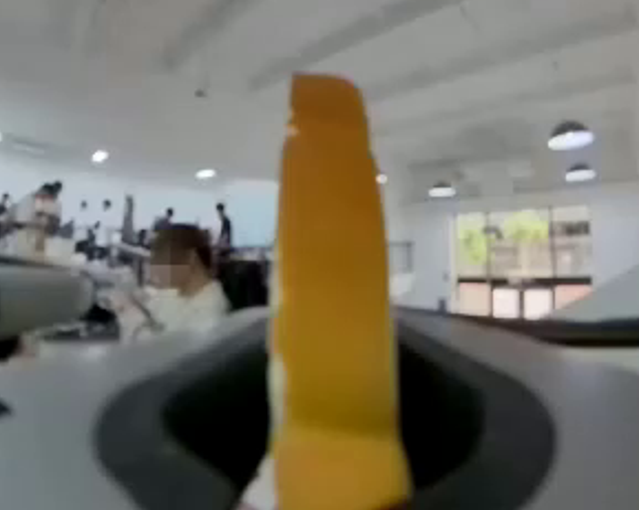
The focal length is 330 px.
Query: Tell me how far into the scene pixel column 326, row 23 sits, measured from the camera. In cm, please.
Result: Pixel column 326, row 23 sits about 314.7 cm away.
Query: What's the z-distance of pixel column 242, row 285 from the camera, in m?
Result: Depth: 1.284 m.
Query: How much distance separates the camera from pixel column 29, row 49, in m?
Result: Around 2.912 m.
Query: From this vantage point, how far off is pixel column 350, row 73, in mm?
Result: 4196 mm or so.
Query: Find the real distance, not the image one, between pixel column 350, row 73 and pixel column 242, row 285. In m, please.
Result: Around 4.009 m, point to point.
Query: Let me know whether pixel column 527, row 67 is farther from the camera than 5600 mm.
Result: Nope.
